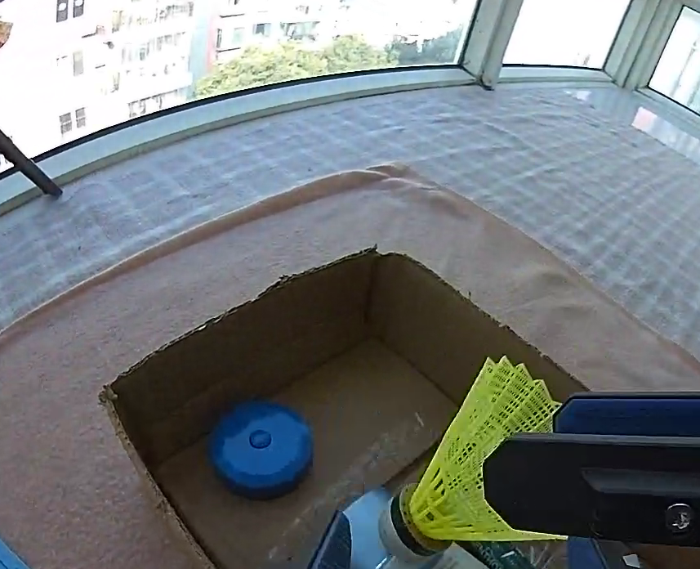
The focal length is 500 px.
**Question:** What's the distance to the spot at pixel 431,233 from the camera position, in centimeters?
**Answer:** 40.7cm.

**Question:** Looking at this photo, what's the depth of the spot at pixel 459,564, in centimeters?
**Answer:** 16.7cm.

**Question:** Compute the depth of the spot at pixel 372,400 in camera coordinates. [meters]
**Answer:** 0.263m.

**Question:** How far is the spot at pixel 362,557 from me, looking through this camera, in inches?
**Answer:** 6.8in.

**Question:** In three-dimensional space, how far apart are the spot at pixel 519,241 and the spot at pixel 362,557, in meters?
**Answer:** 0.311m.

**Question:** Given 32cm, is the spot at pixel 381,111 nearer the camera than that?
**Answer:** No.

